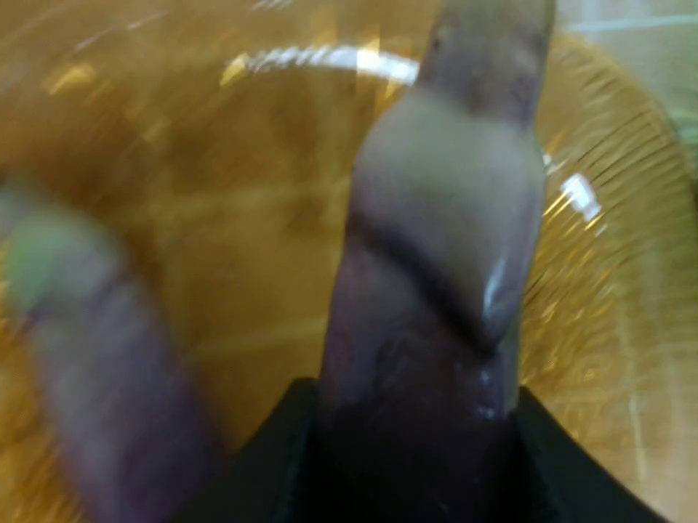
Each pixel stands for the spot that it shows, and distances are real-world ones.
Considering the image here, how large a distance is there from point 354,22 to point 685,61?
13.6cm

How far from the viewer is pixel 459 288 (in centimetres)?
9.9

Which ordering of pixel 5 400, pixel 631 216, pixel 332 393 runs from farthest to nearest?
pixel 631 216 → pixel 5 400 → pixel 332 393

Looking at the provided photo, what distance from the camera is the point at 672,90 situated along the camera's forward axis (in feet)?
0.79

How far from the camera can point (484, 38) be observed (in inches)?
4.57

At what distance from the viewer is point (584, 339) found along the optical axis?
0.725 feet

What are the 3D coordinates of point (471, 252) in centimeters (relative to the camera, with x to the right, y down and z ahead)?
(1.9, -0.1, 10.0)

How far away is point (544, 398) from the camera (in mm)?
223

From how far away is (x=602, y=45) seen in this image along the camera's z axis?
235 millimetres

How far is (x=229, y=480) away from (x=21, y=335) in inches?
4.71

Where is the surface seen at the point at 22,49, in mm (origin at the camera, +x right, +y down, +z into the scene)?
(-76, -49, 160)

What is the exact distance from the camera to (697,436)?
209mm

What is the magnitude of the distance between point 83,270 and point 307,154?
0.07m

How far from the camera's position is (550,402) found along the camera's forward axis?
0.732 ft

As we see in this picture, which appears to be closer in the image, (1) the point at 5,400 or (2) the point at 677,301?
(1) the point at 5,400

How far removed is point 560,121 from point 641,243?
0.05 metres

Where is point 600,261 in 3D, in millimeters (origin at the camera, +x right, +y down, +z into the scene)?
(85, 0, 218)

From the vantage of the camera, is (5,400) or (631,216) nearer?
(5,400)

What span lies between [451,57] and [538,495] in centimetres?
7.4

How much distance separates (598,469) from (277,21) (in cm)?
14.9

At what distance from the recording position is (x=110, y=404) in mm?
166

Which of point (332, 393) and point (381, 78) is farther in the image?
point (381, 78)

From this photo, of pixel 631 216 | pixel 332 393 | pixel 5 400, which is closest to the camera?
pixel 332 393
